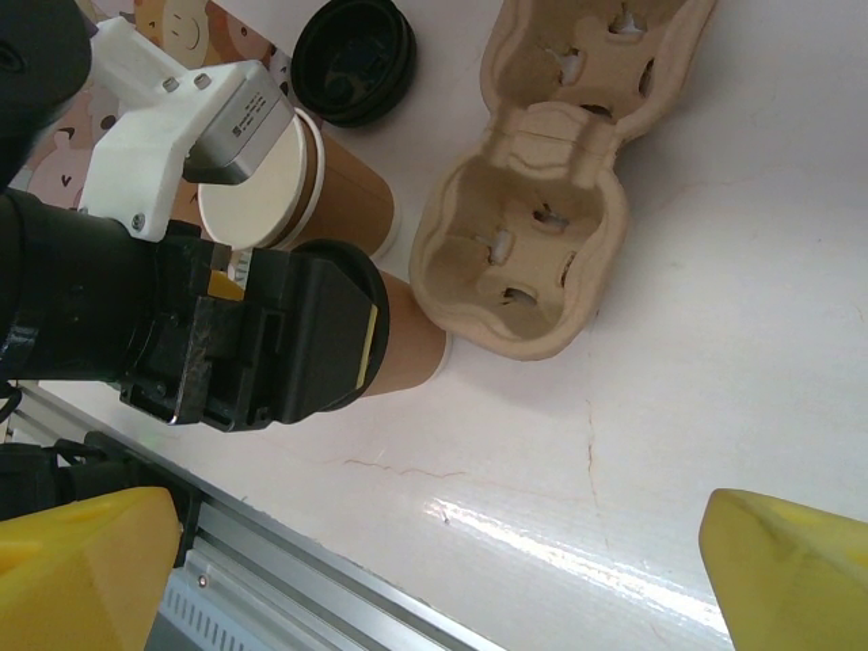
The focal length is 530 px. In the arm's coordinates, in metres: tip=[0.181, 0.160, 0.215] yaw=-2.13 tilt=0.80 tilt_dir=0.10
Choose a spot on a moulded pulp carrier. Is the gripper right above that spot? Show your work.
Moulded pulp carrier: at (529, 231)
Where the gripper would land: (655, 442)
Error right in the image ≈ -0.060 m
Error up in the image ≈ 0.116 m
Image right, in the arm's axes = (cos(yaw), sin(yaw)) = (cos(-2.13), sin(-2.13)) = (-0.531, -0.848)
Image up, in the arm's axes = (-sin(yaw), cos(yaw)) = (0.848, -0.531)
Move = error right × image right + error up × image up = -0.060 × (-0.531, -0.848) + 0.116 × (0.848, -0.531) = (0.130, -0.011) m
Goal = tip + move = (0.181, 0.160) + (0.130, -0.011) = (0.311, 0.149) m
Length of the move = √(0.130² + (-0.011)²) = 0.130 m
Lined up (within 0.02 m)? 0.130 ≥ 0.02, so no
